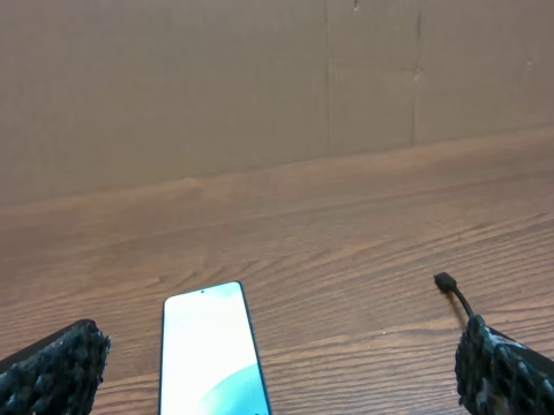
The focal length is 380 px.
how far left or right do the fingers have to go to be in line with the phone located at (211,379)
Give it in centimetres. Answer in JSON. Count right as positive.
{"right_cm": -5.4}

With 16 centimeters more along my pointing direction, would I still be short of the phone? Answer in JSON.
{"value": false}

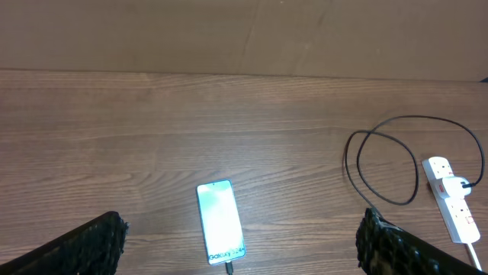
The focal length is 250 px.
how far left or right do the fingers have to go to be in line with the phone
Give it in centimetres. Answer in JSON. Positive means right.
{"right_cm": -5.3}

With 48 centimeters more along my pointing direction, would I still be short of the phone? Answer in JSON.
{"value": false}

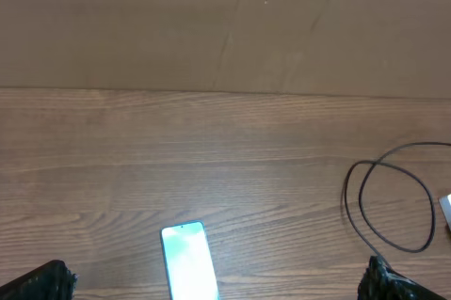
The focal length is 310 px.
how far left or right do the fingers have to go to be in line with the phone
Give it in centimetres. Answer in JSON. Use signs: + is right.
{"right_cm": -5.3}

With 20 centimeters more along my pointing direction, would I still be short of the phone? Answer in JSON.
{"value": true}

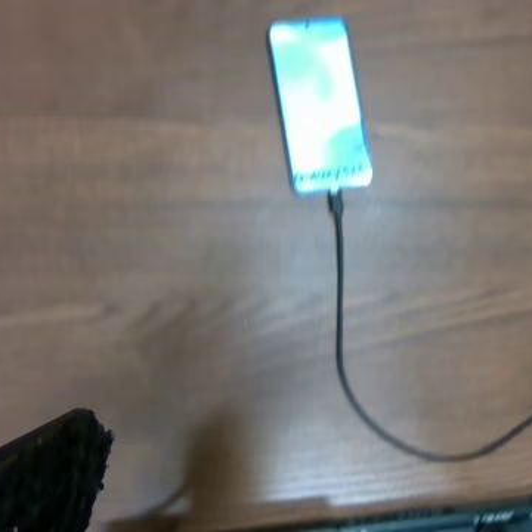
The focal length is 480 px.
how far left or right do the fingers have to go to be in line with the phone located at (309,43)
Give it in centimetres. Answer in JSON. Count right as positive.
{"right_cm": -2.7}

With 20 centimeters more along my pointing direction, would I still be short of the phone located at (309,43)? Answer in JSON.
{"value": true}

